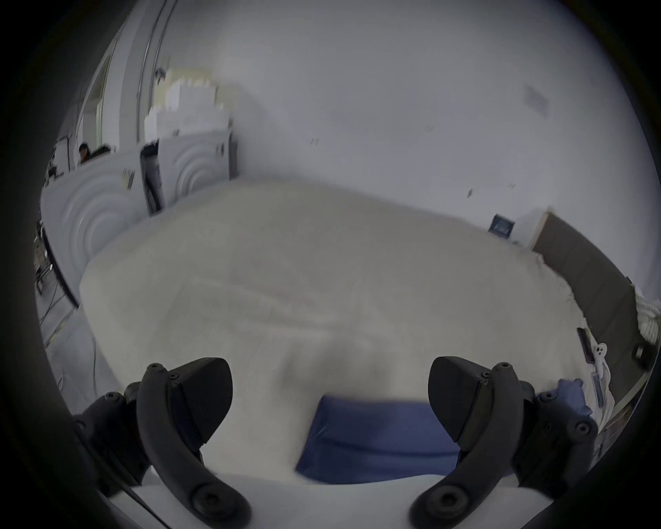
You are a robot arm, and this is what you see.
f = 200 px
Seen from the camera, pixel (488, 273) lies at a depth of 52.9 centimetres.
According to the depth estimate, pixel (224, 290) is 35.9 centimetres from the camera.
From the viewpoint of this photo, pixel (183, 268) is 38.8 centimetres away.
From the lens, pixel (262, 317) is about 32.4 centimetres away.
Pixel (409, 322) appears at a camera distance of 35.3 centimetres.
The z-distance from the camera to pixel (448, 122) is 74.6 centimetres.
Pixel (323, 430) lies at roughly 19.1 centimetres from the camera.
